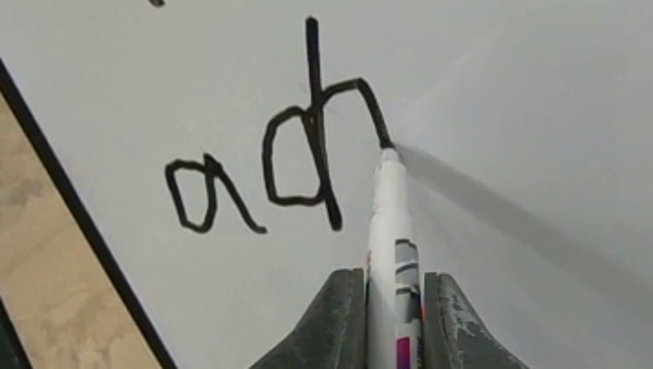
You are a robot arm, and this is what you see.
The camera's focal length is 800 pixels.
Need the closer of the spot at pixel (487, 262) and the spot at pixel (454, 8) to the camera. spot at pixel (454, 8)
What's the as-the-crow-flies distance from the spot at pixel (331, 236) to the spot at pixel (277, 273), in centimetres? Just the number. 2.4
What is the distance between the camera and the spot at pixel (205, 198), in centimetres? Just the number. 22.4
